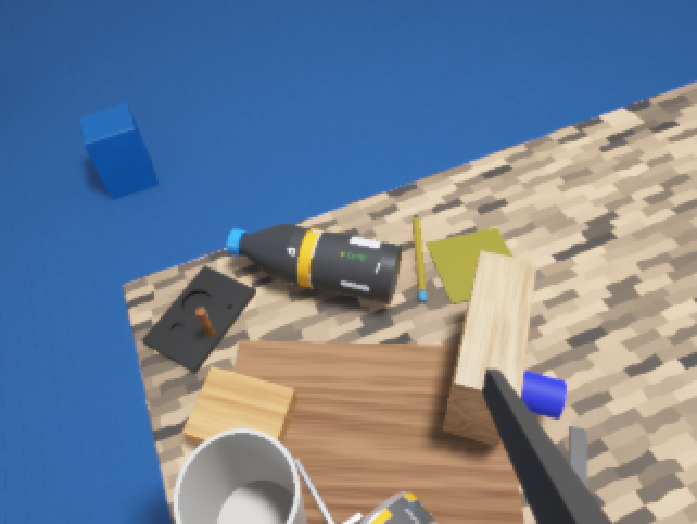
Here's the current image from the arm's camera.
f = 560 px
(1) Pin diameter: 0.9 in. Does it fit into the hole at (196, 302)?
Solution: yes
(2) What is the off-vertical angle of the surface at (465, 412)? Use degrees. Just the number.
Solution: 0
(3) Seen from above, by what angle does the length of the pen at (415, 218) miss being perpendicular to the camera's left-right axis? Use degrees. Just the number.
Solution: 3
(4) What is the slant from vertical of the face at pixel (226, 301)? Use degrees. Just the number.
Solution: 89
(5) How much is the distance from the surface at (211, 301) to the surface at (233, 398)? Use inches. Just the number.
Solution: 5.1
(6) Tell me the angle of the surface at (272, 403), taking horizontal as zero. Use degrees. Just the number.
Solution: 0
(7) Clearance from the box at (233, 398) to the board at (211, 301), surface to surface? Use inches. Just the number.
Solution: 0.9
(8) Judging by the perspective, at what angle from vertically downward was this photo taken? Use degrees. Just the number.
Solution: 36
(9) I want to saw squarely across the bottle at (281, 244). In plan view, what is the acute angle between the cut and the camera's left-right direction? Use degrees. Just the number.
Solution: 72
